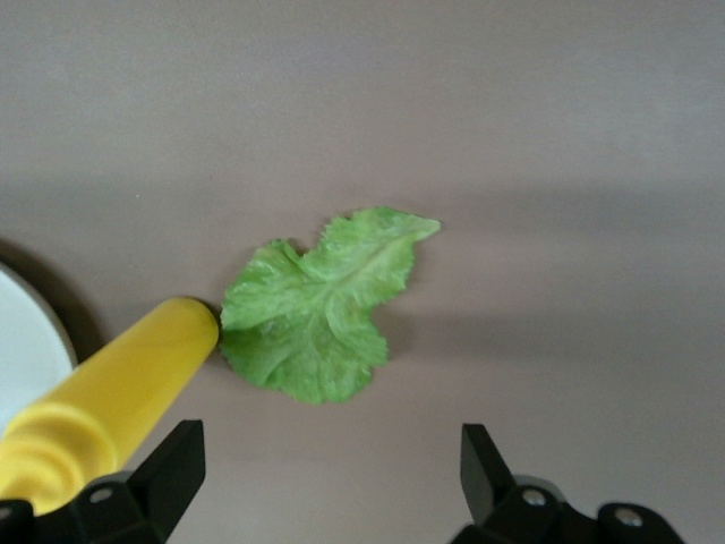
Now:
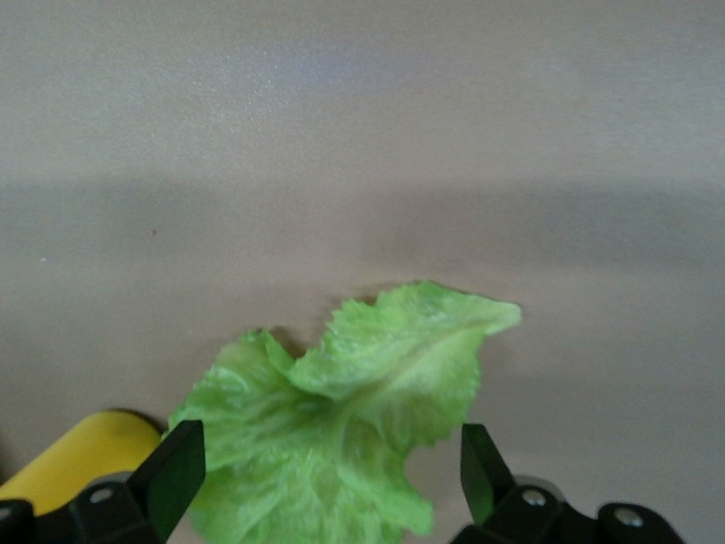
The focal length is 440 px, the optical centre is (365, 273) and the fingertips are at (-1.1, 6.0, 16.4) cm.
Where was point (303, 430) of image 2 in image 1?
[308, 301]
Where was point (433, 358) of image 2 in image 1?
[387, 254]
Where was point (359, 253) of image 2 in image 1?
[341, 190]
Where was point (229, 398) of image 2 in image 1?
[263, 277]
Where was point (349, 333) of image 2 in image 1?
[335, 238]
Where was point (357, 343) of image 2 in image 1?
[340, 245]
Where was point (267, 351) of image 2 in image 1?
[285, 251]
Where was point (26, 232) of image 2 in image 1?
[127, 178]
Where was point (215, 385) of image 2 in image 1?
[254, 270]
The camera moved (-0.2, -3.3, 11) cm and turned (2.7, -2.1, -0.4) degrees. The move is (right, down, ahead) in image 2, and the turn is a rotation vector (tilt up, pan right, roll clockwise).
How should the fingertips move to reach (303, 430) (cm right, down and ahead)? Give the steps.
Same point in image 1: (308, 301)
Lens distortion: small
Without the rotation = (308, 301) rotated by (-2.7, 2.1, 0.4) degrees = (324, 321)
Parallax in y = 321 − 430 = -109 px
Pixels from centre = 321 − 273 = 48 px
Depth = (focal length × move down − pixels from centre × move ahead) / parallax = (440 × (-3.3) − 48 × 11) / (-109) = (-1452 − 528) / (-109) = -1980 / (-109) = 18.2 cm
Right of the camera = (x − centre x) × depth / focal length = (303 − 365) × 18.2 / 440 = -2.6 cm
Down from the camera = (y − centre y) × depth / focal length = (430 − 273) × 18.2 / 440 = 6.5 cm
From the fingertips = (right, down, depth) − fingertips = (-2.6, 6.5, 18.2) − (-1.1, 6.0, 16.4) = (-1.5, 0.5, 1.8) cm
Between the fingers? no
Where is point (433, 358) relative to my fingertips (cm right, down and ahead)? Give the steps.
Same point in image 1: (387, 254)
Lens distortion: small
Without the rotation = (387, 254) rotated by (-2.7, 2.1, 0.4) degrees = (403, 275)
Parallax in y = 275 − 358 = -83 px
Pixels from centre = 275 − 273 = 2 px
Depth = (focal length × move down − pixels from centre × move ahead) / parallax = (440 × (-3.3) − 2 × 11) / (-83) = (-1452 − 22) / (-83) = -1474 / (-83) = 17.8 cm
Right of the camera = (x − centre x) × depth / focal length = (433 − 365) × 17.8 / 440 = 2.8 cm
Down from the camera = (y − centre y) × depth / focal length = (358 − 273) × 17.8 / 440 = 3.4 cm
From the fingertips = (right, down, depth) − fingertips = (2.8, 3.4, 17.8) − (-1.1, 6.0, 16.4) = (3.9, -2.6, 1.4) cm
Between the fingers? no
